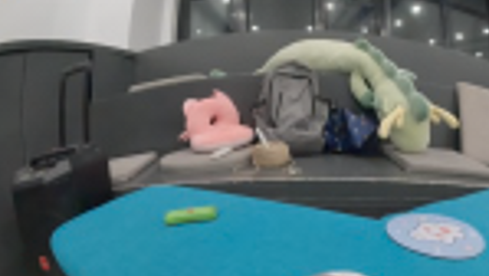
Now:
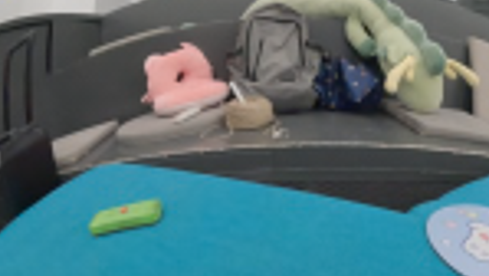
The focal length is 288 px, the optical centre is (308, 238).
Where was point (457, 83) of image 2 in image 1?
[443, 126]
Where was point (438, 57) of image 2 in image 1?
[422, 105]
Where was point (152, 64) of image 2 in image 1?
[190, 107]
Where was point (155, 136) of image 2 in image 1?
[197, 168]
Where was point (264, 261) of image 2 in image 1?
[283, 238]
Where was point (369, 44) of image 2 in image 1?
[368, 96]
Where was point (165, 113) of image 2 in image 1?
[201, 150]
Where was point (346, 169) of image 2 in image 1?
[344, 198]
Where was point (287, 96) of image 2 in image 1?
[301, 142]
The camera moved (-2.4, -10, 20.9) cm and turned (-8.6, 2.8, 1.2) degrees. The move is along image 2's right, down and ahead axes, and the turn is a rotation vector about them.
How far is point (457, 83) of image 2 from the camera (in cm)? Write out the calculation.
Same point in image 1: (443, 126)
Lens distortion: too large to triangulate
Estimated depth ~ 111.4 cm
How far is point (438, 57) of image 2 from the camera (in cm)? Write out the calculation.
Same point in image 1: (422, 105)
Lens distortion: too large to triangulate
Estimated depth ~ 72.8 cm
